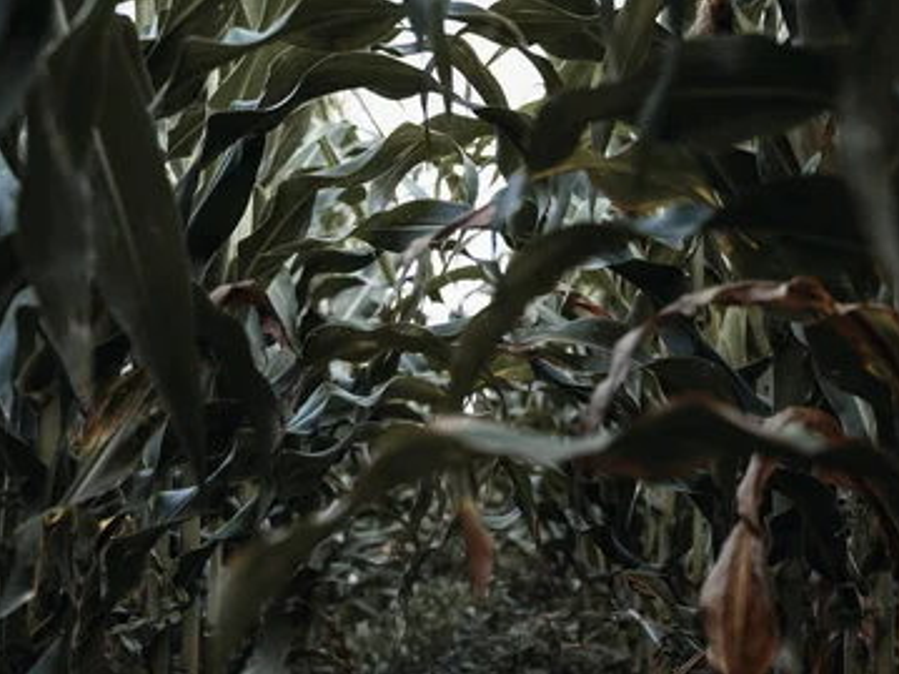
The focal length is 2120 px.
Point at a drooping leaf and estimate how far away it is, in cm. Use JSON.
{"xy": [146, 246], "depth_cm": 167.1}
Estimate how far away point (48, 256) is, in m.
1.585
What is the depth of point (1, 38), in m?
1.575
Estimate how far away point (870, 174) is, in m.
1.395
